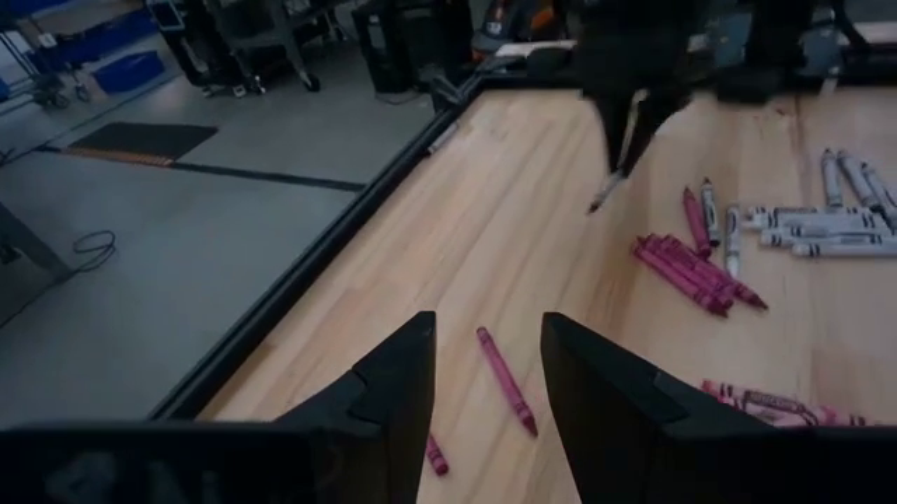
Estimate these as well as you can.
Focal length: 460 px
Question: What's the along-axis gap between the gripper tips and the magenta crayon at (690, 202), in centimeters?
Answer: The magenta crayon at (690, 202) is 29.7 centimeters ahead.

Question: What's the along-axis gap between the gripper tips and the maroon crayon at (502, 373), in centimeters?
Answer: The maroon crayon at (502, 373) is 16.8 centimeters ahead.

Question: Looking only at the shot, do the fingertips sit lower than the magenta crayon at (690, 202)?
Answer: Yes.

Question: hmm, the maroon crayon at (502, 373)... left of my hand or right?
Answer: Hmm, right.

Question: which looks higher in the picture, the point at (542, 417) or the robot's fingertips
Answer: In the picture, the robot's fingertips appear higher than the point at (542, 417).

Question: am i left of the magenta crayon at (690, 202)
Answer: Yes.

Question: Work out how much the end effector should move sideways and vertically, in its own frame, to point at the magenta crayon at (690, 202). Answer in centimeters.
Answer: It's 20.0 centimeters right and 3.6 centimeters down.

